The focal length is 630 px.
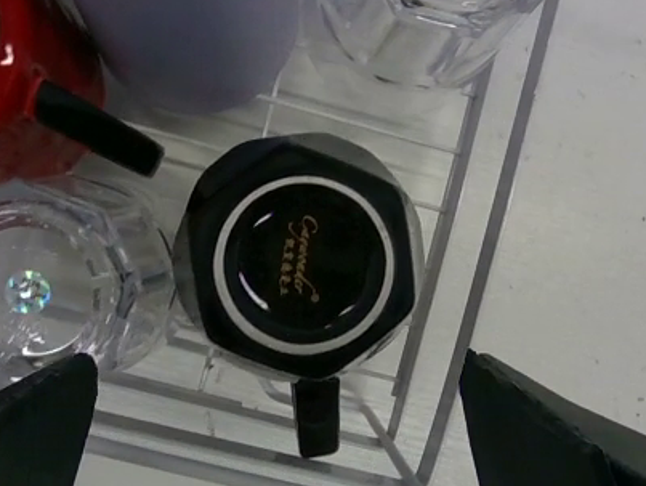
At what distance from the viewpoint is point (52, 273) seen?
7.18 inches

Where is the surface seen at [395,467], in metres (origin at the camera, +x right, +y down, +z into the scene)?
(0.038, 0.118, 0.322)

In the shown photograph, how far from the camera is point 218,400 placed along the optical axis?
12.31 inches

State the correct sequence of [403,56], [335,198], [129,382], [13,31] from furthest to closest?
[129,382] > [403,56] > [13,31] > [335,198]

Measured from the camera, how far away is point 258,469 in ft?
1.03

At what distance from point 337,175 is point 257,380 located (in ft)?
0.59

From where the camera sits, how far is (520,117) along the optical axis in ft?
1.08

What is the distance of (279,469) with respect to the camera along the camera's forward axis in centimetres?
31.6

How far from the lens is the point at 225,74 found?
22.8 cm

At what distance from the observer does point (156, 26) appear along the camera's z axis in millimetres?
182

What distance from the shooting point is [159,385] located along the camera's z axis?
310 mm

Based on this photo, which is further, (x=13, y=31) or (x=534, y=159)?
(x=534, y=159)

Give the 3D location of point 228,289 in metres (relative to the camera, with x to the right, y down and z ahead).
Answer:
(-0.024, 0.012, 0.160)

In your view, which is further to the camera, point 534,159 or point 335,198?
point 534,159

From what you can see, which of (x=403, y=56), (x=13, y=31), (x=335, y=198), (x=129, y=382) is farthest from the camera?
(x=129, y=382)

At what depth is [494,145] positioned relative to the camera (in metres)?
0.33

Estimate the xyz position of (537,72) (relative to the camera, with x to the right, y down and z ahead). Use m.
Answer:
(0.110, -0.086, 0.330)

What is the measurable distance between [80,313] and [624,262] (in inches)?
10.91

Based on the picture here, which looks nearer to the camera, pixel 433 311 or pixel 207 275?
pixel 207 275

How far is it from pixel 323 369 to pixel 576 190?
22.2 cm

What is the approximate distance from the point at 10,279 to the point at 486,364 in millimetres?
137

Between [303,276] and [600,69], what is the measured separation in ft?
0.81

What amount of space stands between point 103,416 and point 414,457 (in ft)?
0.53
